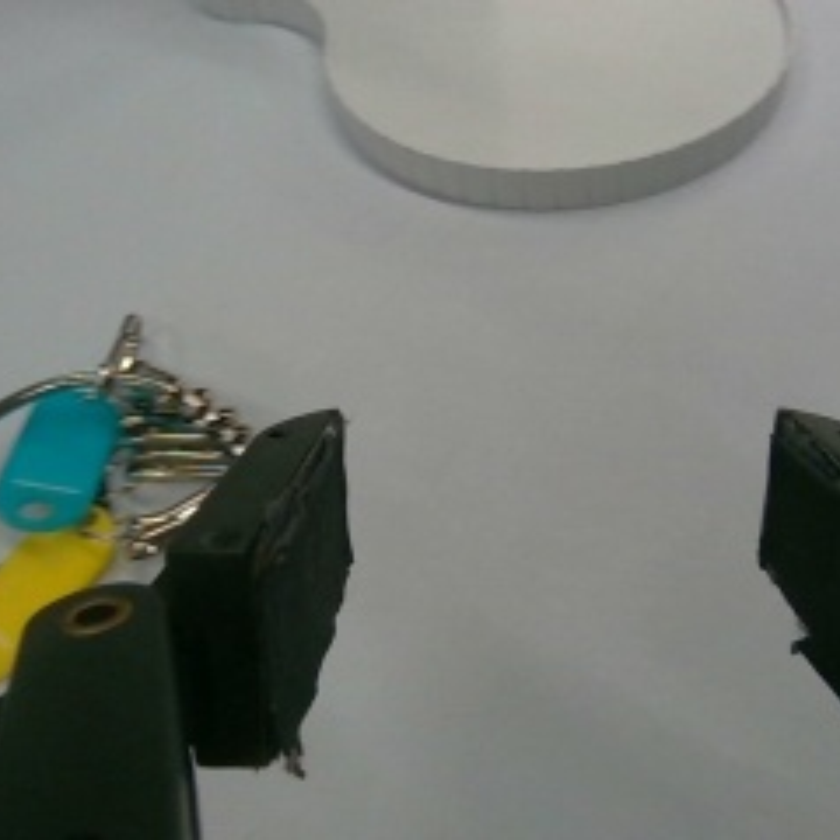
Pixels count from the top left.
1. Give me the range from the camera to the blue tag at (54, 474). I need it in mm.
183 millimeters
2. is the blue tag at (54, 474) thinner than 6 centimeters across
yes
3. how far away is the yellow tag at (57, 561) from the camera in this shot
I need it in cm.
17.9 centimeters
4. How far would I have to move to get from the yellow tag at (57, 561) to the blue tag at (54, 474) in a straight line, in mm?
21 millimeters
